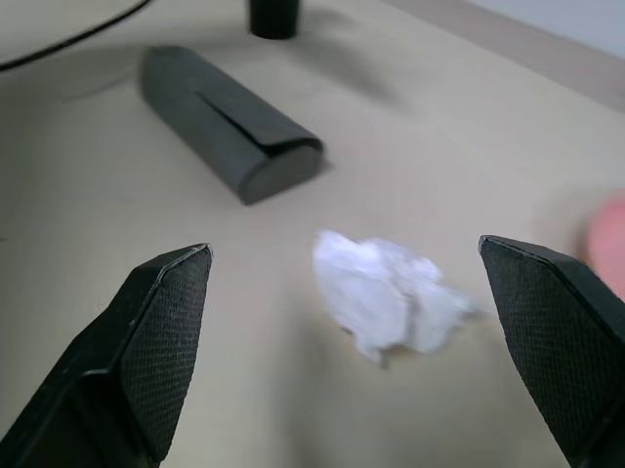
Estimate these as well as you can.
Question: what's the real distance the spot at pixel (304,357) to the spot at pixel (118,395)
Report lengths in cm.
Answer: The distance separating the spot at pixel (304,357) and the spot at pixel (118,395) is roughly 11.6 cm.

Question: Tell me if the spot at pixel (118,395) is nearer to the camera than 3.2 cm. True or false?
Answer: False.

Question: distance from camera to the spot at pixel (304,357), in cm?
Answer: The picture puts the spot at pixel (304,357) at a depth of 16.5 cm.

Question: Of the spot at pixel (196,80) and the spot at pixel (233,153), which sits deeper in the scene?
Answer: Depth comparison of the spot at pixel (196,80) and the spot at pixel (233,153): the farther is the spot at pixel (196,80).

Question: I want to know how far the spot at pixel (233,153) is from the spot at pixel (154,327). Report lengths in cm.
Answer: As the crow flies, the spot at pixel (233,153) to the spot at pixel (154,327) is 17.5 cm.

